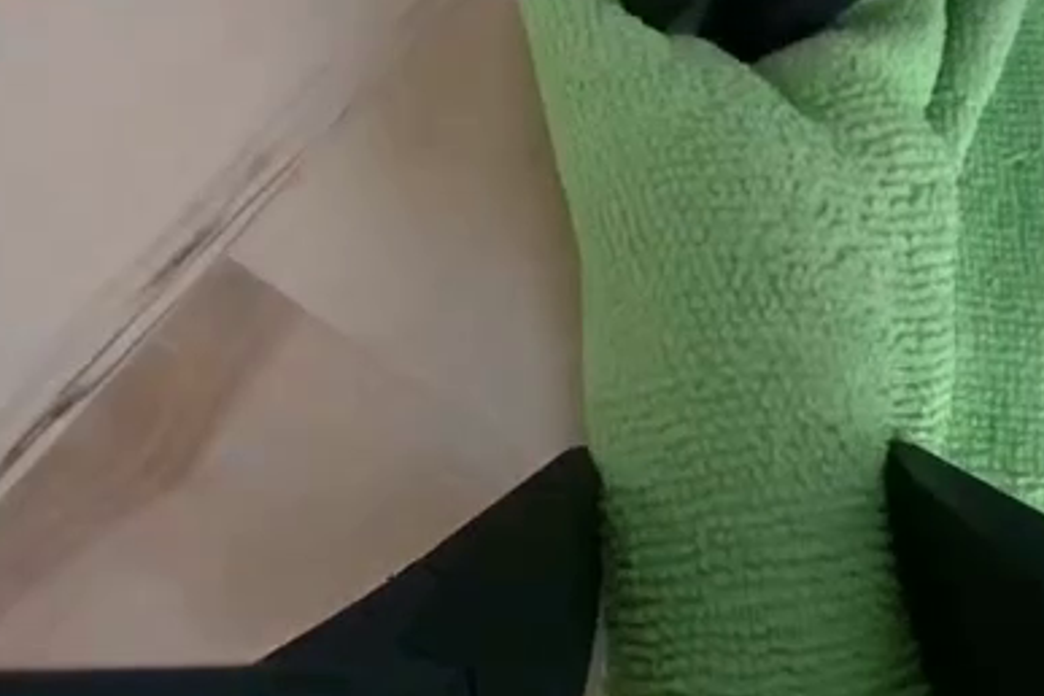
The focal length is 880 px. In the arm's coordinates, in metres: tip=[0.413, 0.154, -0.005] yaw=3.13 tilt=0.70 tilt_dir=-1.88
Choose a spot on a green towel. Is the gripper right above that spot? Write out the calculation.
Green towel: pixel (986, 236)
Going straight down, the gripper lands at: (736, 483)
Error right in the picture ≈ 0.040 m
Error up in the picture ≈ 0.037 m
Picture right, in the arm's axes = (cos(yaw), sin(yaw)) = (cos(3.13), sin(3.13)) = (-1.000, 0.012)
Picture up, in the arm's axes = (-sin(yaw), cos(yaw)) = (-0.012, -1.000)
Move = error right × picture right + error up × picture up = 0.040 × (-1.000, 0.012) + 0.037 × (-0.012, -1.000) = (-0.040, -0.037) m
Target = tip + move = (0.413, 0.154) + (-0.040, -0.037) = (0.373, 0.117) m
Distance to move = √((-0.040)² + (-0.037)²) = 0.054 m
Lined up (within 0.02 m)? 0.054 ≥ 0.02, so no
